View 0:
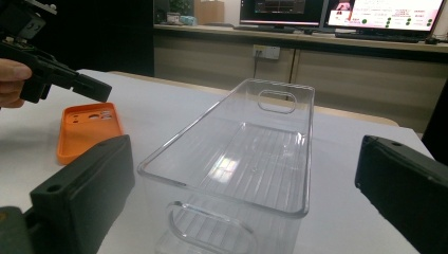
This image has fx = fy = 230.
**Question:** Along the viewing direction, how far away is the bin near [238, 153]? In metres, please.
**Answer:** 0.29 m

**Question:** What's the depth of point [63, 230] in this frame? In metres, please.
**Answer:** 0.05 m

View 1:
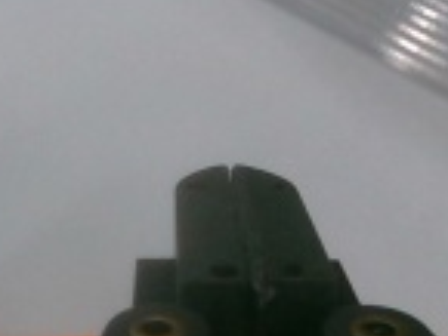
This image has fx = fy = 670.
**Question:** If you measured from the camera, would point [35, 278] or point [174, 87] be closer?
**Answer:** point [35, 278]

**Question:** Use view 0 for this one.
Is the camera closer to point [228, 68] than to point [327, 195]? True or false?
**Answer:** false

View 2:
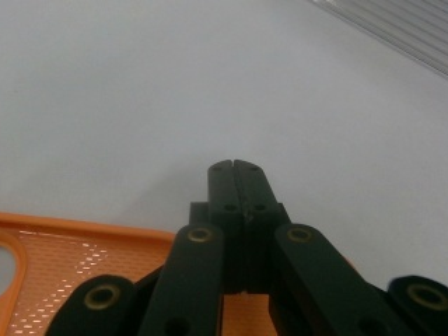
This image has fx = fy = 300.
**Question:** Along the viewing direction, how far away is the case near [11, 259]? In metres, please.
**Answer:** 0.09 m

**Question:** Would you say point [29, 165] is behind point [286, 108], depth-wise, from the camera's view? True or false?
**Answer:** false

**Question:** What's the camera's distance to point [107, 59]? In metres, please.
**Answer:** 0.14 m

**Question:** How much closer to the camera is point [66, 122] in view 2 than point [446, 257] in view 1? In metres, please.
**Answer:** 0.08 m

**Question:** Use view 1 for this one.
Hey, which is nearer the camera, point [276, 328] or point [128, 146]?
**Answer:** point [276, 328]

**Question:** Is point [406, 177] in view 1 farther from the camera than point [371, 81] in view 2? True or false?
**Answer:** true

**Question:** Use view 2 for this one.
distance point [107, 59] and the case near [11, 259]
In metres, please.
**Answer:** 0.09 m

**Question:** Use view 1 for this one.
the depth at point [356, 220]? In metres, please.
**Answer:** 0.20 m

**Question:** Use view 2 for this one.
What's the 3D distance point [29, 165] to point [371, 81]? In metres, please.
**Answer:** 0.17 m

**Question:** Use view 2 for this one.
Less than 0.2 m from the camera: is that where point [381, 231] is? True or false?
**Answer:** true

